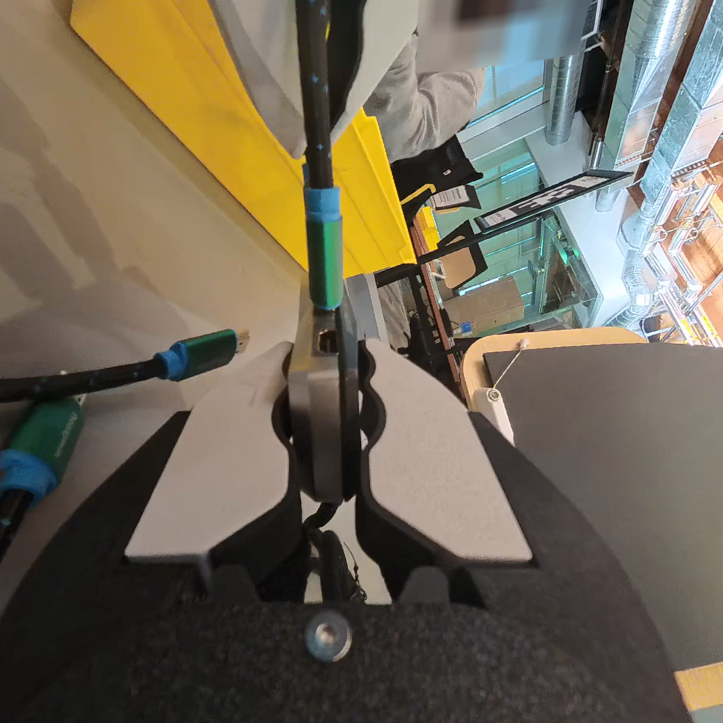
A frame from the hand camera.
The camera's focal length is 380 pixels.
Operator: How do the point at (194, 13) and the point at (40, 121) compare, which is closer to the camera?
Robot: point at (40, 121)
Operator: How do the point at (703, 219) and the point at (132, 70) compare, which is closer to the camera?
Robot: point at (132, 70)
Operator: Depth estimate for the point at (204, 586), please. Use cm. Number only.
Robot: 6.0
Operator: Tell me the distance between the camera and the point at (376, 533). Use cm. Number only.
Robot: 7.1
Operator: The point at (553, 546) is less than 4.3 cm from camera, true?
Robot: no
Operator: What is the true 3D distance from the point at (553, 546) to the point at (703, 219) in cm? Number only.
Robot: 578.2
